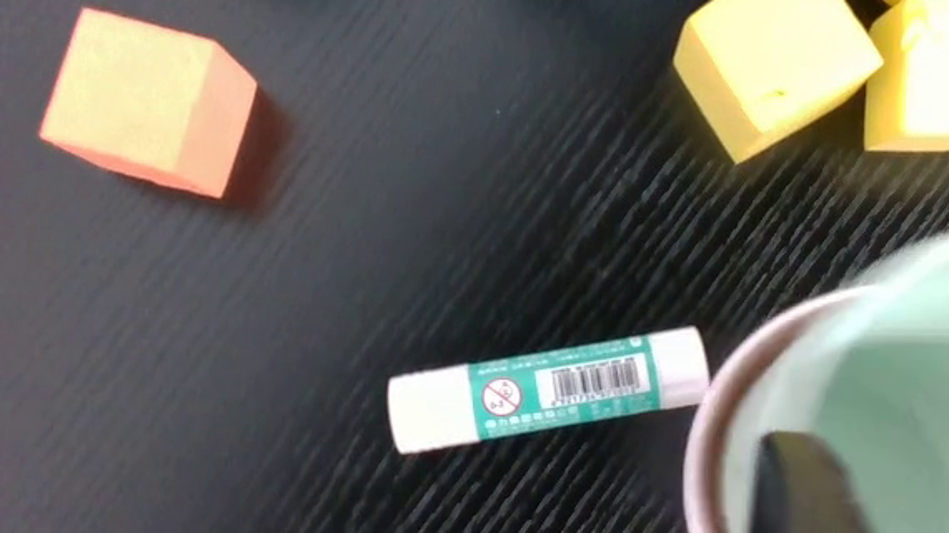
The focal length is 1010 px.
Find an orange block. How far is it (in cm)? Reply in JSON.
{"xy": [149, 100], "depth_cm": 27.0}
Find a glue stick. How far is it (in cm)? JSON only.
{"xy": [546, 387], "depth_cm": 26.7}
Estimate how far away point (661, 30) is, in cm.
31.1
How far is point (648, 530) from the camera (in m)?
0.281
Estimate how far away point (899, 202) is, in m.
0.296
